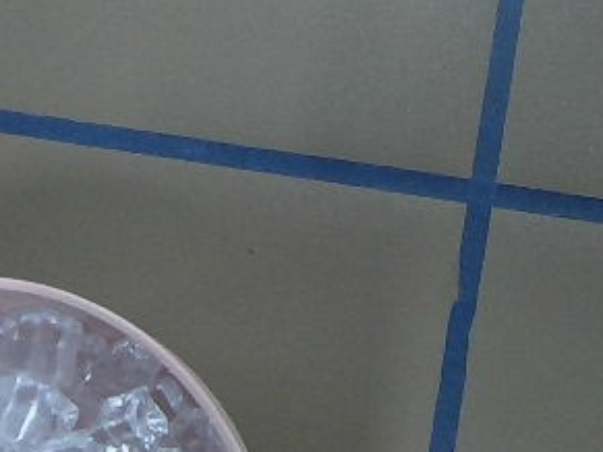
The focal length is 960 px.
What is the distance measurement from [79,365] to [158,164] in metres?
0.096

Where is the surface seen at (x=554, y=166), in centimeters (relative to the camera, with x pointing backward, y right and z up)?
(-38.3, 10.3, 2.4)

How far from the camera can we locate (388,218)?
392mm

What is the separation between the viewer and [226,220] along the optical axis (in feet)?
1.319

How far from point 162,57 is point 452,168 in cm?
13.3

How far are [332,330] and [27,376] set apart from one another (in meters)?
0.118

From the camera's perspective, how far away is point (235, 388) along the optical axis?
0.397 meters

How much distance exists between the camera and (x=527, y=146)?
0.385 metres

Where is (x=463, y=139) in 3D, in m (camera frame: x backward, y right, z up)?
(-0.389, 0.066, 0.035)

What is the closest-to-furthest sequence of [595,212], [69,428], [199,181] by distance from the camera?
[69,428]
[595,212]
[199,181]

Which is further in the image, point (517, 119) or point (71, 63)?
point (71, 63)

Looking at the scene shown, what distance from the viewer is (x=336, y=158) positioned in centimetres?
39.7

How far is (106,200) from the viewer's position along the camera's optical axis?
41.0cm

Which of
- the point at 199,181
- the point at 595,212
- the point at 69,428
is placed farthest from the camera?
the point at 199,181

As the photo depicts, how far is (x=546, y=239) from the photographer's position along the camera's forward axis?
38.1 centimetres

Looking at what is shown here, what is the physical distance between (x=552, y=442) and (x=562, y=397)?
0.060ft

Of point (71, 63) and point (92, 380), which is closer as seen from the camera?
point (92, 380)

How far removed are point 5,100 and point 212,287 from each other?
0.122m

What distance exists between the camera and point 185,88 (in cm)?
40.8

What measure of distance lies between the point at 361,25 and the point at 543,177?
9.9 cm

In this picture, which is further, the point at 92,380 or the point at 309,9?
the point at 309,9

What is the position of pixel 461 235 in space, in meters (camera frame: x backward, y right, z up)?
(-0.387, 0.065, -0.004)

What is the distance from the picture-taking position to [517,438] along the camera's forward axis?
14.90 inches
